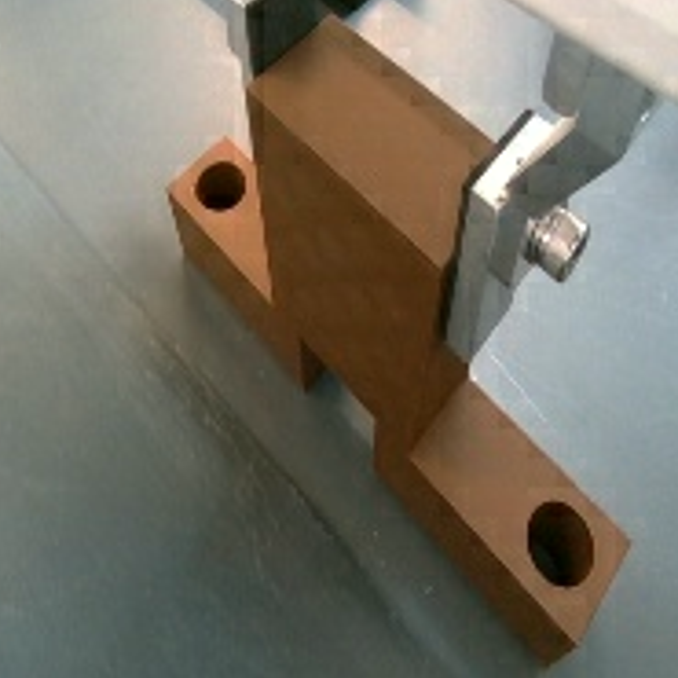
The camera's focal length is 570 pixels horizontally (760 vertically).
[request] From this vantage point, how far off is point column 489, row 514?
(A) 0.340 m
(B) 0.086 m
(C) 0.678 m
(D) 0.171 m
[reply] D
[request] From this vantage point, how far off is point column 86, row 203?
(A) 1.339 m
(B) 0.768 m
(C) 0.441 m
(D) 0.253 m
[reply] D
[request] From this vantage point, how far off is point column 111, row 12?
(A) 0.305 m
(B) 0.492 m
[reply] A
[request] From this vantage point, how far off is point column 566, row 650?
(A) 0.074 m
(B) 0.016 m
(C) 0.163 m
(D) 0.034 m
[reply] C
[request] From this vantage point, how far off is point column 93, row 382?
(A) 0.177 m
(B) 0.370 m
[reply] A
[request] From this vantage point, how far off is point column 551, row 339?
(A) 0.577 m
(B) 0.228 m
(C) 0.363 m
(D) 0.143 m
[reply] B
